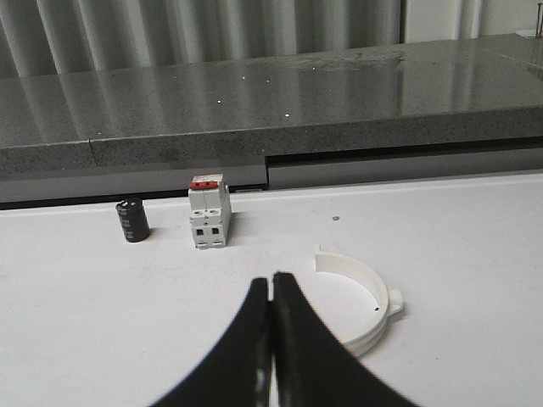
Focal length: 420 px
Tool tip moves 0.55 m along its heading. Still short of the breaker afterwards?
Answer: No
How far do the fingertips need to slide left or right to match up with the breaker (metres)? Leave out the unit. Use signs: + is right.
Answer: -0.073
